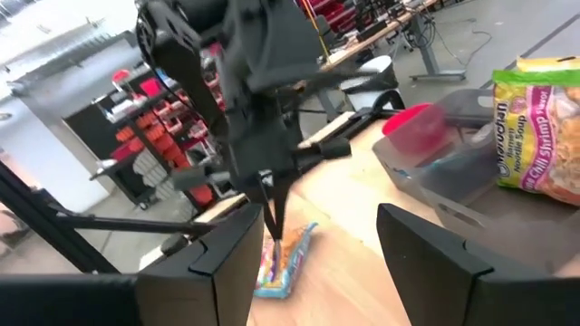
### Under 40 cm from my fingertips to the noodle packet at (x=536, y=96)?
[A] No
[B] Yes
[B]

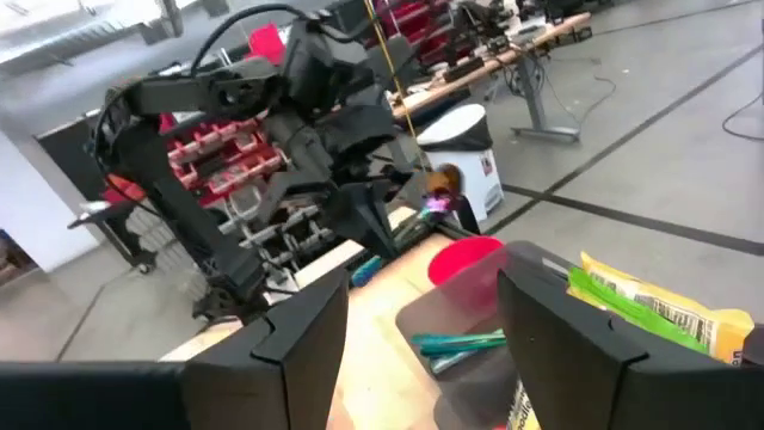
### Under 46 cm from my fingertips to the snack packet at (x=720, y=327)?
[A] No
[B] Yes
[B]

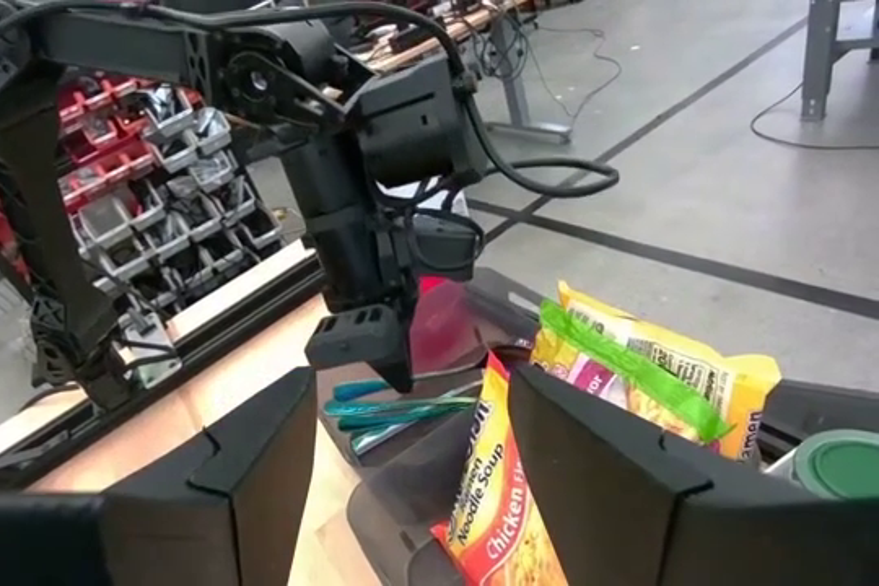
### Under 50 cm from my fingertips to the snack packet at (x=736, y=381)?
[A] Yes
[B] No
[A]

